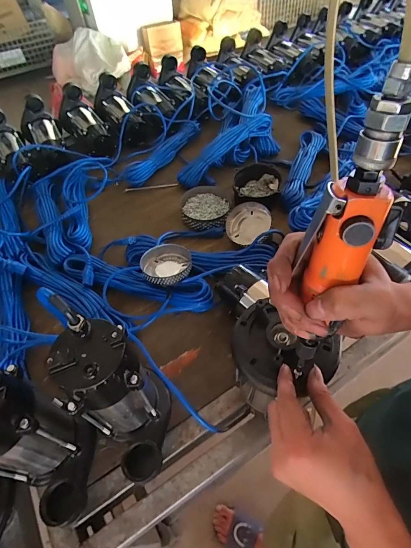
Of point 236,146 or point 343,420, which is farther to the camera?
point 236,146

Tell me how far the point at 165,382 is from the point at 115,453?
0.469 ft

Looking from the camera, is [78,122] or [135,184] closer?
[135,184]

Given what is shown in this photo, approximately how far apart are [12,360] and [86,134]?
0.728 metres

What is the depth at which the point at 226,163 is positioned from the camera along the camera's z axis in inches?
39.42

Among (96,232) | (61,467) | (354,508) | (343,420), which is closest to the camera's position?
(354,508)

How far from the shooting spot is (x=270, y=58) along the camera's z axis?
131.9 cm

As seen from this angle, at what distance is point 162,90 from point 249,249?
809 millimetres

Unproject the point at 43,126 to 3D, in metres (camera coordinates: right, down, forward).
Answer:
(-0.537, -0.489, 1.067)

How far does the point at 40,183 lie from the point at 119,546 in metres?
0.867

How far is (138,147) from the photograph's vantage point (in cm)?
108.7

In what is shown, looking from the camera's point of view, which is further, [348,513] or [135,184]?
[135,184]

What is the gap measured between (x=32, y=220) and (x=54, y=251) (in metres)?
0.281

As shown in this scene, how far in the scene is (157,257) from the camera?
0.717 meters

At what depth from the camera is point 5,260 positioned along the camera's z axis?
709mm

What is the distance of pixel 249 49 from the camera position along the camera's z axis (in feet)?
4.253

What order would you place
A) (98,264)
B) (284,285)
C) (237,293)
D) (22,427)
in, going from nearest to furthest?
(284,285) → (22,427) → (237,293) → (98,264)

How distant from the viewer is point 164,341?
631mm

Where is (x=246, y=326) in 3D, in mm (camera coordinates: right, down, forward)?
(49, 64, 389)

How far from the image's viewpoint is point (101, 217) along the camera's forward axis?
913 millimetres

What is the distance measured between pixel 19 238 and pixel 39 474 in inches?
21.01

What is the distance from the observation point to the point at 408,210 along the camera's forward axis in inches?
26.87

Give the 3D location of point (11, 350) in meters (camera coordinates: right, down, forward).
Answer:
(-0.371, 0.145, 0.614)
